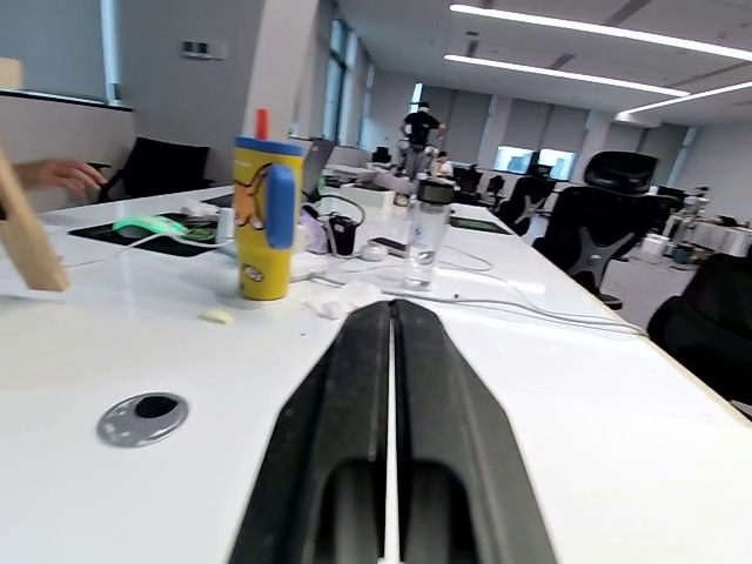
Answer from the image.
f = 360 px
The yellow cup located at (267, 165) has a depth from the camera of 43.3 cm.
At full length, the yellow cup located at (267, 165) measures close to 20.7 cm.
